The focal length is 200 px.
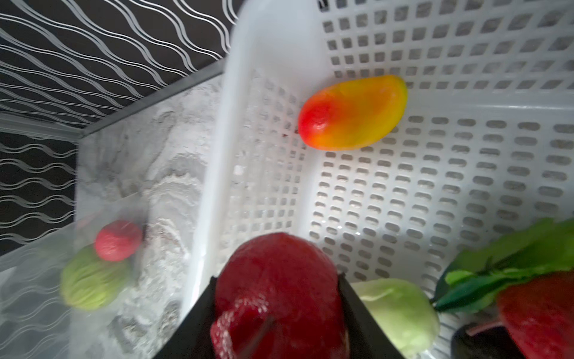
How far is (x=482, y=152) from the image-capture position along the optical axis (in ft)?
0.473

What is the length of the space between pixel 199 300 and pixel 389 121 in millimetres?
151

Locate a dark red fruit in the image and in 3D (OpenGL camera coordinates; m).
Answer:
[276, 298], at (0.000, -0.040, -0.069)

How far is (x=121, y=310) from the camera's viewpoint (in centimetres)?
38.1

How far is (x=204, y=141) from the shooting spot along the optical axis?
296mm

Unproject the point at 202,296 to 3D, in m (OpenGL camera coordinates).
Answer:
(-0.029, -0.045, -0.078)

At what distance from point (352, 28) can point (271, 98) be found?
2.64 inches

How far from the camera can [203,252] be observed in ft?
0.450

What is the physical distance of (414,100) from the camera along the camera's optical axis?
6.34 inches

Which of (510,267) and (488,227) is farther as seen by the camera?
(488,227)

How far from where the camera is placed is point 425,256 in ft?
0.514

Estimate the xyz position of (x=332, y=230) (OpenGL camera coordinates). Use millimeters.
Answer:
(54, -52, -194)

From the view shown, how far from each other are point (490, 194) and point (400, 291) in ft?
0.297

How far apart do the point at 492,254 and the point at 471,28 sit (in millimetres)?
125

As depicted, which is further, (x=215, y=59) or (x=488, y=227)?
(x=215, y=59)

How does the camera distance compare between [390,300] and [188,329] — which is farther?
[390,300]

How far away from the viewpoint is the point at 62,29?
0.866 ft

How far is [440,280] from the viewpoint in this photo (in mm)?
138
